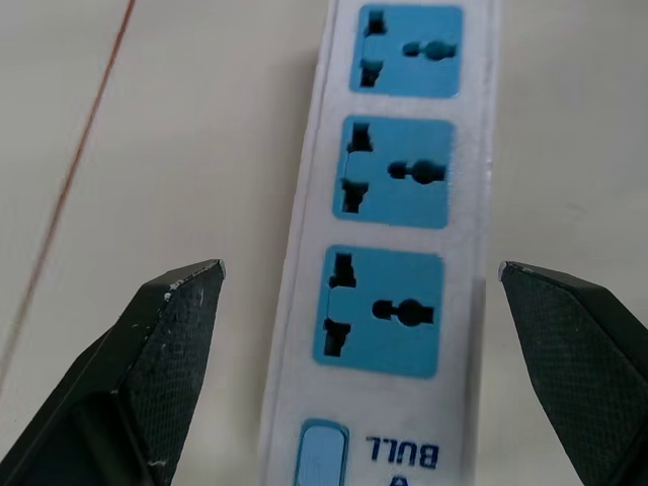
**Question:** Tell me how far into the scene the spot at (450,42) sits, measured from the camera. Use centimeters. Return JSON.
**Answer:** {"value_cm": 10.8}

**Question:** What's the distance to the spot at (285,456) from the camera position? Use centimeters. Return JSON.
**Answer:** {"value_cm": 9.0}

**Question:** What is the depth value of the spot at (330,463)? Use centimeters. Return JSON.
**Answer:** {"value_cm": 8.9}

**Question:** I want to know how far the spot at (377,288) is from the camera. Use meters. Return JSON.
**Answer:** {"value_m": 0.094}

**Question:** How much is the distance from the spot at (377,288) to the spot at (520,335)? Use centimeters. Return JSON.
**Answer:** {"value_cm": 3.4}

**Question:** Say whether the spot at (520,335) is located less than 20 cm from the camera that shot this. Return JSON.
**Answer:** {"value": true}

